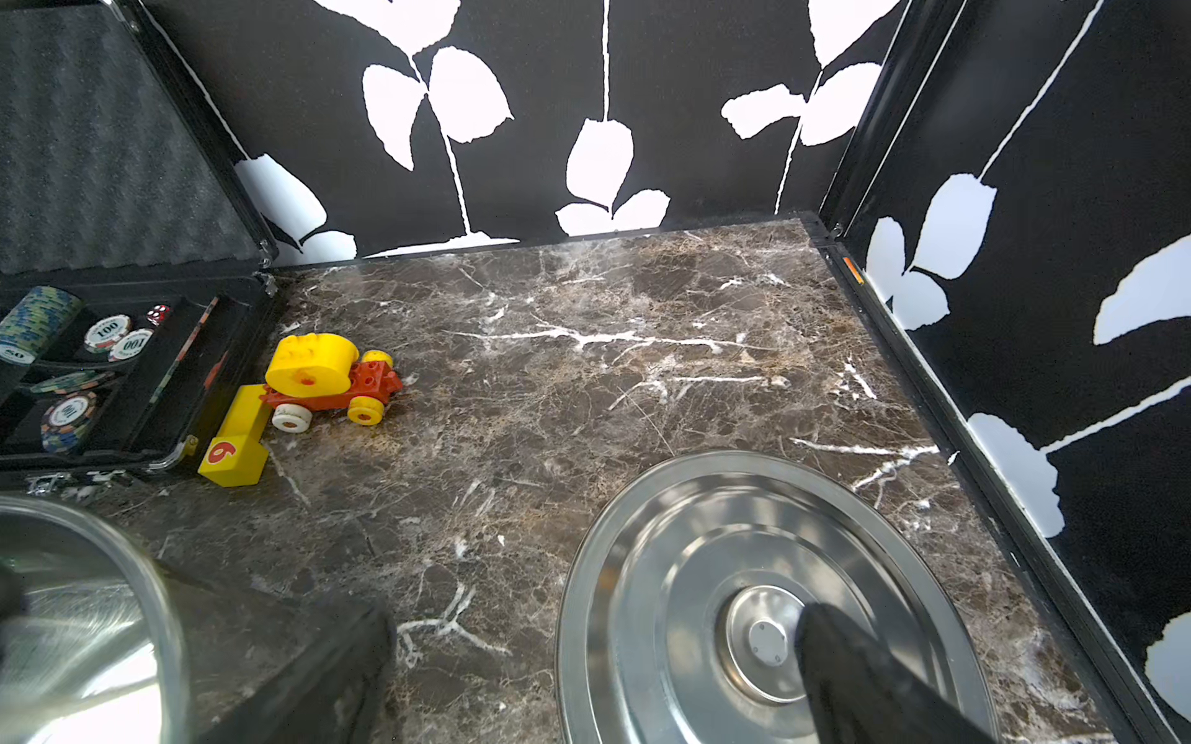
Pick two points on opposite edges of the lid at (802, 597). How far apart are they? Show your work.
Real size ≈ 26.0 cm
Opposite edges: (564, 597), (946, 597)
Apparent size = 946 - 564 = 382 px
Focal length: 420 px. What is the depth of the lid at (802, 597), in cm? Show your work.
Distance = focal length · real size / apparent size = 420 · 26.0 / 382 = 28.6 cm
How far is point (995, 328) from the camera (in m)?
0.373
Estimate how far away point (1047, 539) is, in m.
0.343
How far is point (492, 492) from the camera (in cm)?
33.6
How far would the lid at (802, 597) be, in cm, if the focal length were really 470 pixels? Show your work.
Distance = focal length · real size / apparent size = 470 · 26.0 / 382 = 32.0 cm
